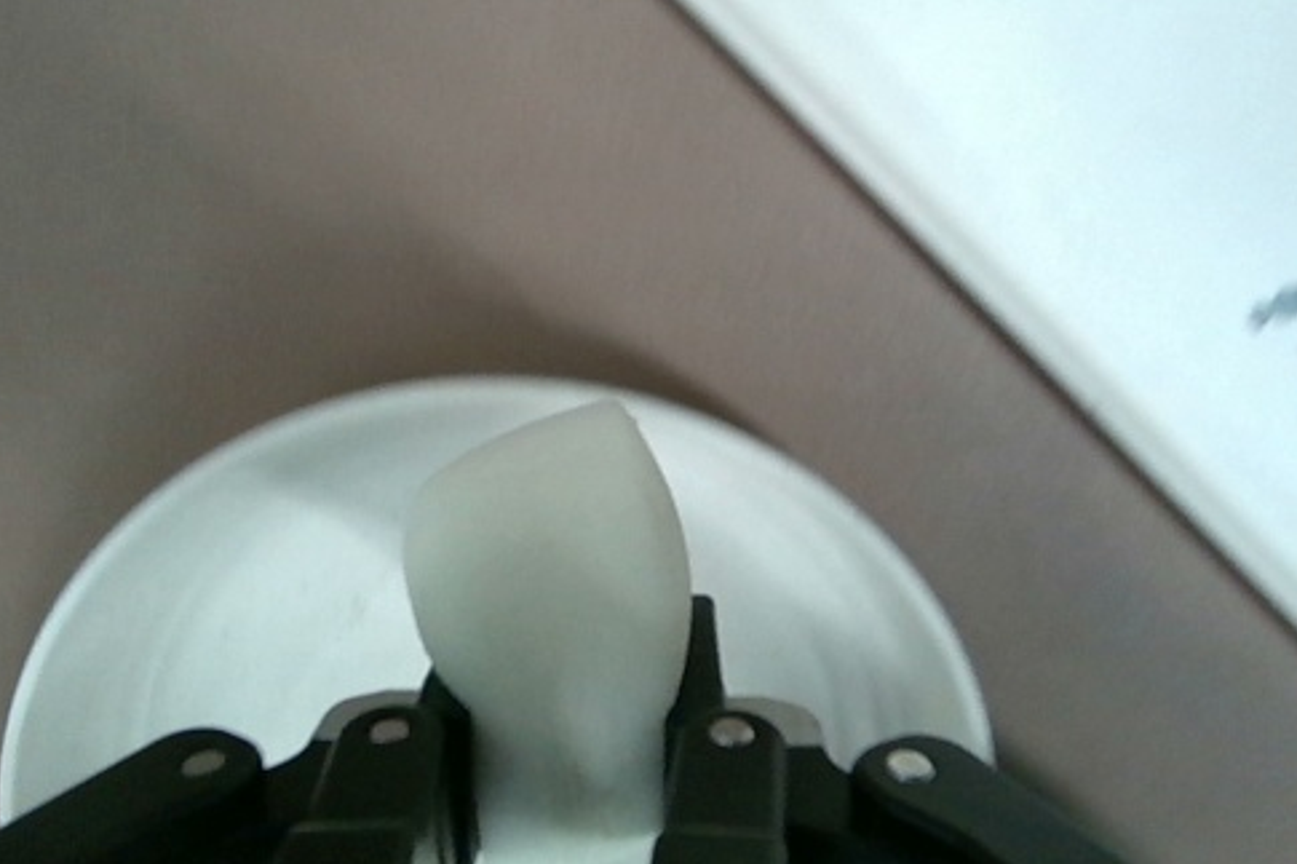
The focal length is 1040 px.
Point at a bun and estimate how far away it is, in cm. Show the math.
Location: (549, 587)
Endpoints: (509, 435), (623, 842)
Size in pixels = √((623 - 509)² + (842 - 435)²) = 423 px
Real size ≈ 5.1 cm
Distance = focal length · real size / size in pixels = 1040 · 5.1 / 423 = 12.5 cm
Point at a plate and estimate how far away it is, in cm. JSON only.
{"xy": [217, 587], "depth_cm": 19.7}
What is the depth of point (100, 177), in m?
0.196
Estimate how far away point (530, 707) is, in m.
0.121
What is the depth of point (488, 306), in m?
0.204
